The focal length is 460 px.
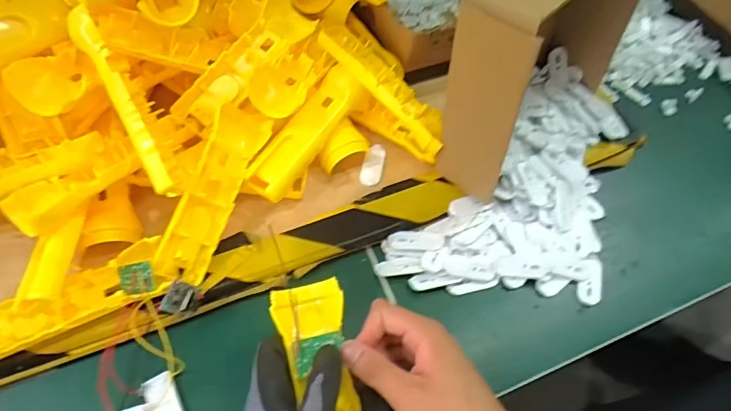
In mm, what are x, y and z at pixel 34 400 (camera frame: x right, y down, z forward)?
(-258, 152, 362)

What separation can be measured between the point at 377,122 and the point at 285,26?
13.1 centimetres

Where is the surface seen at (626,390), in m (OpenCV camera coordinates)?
(0.533, 0.379, 0.949)

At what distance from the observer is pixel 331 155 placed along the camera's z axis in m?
0.456

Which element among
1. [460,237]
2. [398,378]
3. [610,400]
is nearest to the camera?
[398,378]

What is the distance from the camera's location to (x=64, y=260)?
0.354 meters

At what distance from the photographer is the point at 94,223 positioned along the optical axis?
39.8 cm

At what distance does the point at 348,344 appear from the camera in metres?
0.332

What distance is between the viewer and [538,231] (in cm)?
44.5

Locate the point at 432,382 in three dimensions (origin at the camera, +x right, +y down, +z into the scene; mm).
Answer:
(44, 118, 309)

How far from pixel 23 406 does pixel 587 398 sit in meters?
1.047

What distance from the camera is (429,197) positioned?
45.0 cm

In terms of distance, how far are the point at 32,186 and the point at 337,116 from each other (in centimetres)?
26.4

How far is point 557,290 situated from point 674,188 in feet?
1.431

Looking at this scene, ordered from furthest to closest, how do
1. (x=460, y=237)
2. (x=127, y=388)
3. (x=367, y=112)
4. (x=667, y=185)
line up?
(x=667, y=185)
(x=367, y=112)
(x=460, y=237)
(x=127, y=388)

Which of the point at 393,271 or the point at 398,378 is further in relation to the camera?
the point at 393,271

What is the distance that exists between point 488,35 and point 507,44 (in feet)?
0.050

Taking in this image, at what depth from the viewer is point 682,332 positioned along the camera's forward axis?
2.691 feet

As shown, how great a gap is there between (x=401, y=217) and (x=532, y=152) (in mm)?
146

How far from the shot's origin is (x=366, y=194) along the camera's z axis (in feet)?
1.480

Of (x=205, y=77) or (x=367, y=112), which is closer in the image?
(x=205, y=77)

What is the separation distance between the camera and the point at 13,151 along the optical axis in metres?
0.398
